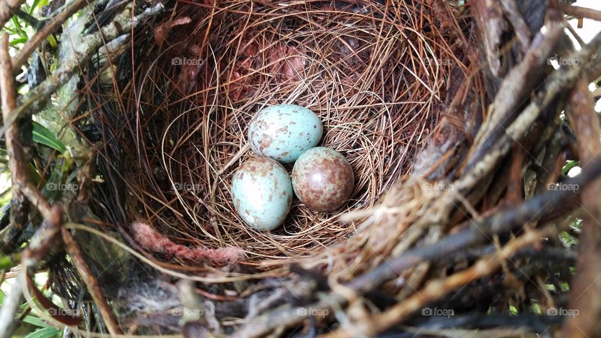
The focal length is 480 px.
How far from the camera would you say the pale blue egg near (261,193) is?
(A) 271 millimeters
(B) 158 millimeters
B
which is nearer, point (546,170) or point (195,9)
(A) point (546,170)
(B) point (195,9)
A
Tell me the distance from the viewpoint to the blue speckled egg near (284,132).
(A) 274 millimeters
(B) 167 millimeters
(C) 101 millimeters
B
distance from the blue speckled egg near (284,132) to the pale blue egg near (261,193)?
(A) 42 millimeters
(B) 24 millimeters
B
